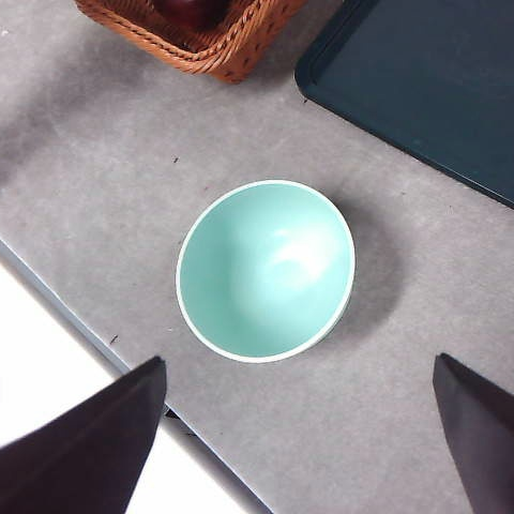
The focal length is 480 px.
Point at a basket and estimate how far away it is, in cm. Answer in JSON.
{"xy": [225, 53], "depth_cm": 35.8}
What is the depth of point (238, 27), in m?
0.36
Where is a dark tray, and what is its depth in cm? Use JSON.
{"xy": [509, 93], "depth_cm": 35.2}
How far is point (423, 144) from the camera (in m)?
0.36
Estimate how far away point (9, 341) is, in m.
0.40
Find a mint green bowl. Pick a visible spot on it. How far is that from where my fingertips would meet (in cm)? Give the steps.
Where the fingertips would meet: pixel (303, 371), depth ≈ 12.3 cm
Mint green bowl: pixel (266, 265), depth ≈ 36.1 cm
Forward = object depth − fingertip depth = 36.1 − 12.3 = 23.8 cm
Right of the fingertips ≈ -2.6 cm
Down from the fingertips ≈ -2.2 cm
Distance = √(forward² + right² + down²) = √(23.8² + (-2.6)² + (-2.2)²) = 24.0 cm
